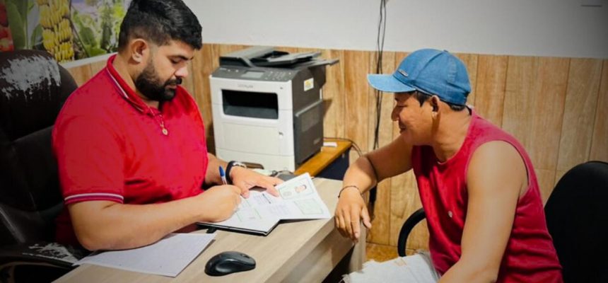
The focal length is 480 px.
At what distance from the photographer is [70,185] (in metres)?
1.20

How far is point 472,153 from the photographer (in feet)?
4.23

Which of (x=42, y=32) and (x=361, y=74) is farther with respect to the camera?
(x=361, y=74)

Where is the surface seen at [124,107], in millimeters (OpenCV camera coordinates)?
(-521, -99, 1388)

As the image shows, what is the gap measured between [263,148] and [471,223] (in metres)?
1.27

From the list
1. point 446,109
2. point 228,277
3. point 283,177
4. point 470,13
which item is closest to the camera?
point 228,277

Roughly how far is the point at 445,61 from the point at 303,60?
3.79ft

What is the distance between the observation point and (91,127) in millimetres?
1280

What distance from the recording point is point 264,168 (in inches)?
93.0

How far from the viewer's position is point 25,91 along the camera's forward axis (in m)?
1.41

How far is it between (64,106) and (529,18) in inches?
78.3

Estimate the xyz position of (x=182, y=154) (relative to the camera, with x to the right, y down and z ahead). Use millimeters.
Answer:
(-393, 42, 1554)

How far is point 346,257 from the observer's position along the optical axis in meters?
1.69

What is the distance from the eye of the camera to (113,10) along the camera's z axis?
244cm

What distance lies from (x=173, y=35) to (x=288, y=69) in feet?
3.07

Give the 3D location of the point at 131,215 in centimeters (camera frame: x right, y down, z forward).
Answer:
(-44, 19, 122)

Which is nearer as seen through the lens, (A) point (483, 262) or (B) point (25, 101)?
(A) point (483, 262)

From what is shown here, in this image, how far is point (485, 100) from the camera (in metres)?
2.40

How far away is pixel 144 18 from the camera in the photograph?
53.8 inches

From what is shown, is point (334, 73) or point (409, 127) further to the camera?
point (334, 73)

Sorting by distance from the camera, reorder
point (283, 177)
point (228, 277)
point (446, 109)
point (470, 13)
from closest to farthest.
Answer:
point (228, 277), point (446, 109), point (283, 177), point (470, 13)

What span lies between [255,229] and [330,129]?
1511 mm

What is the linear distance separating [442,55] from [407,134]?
25 centimetres
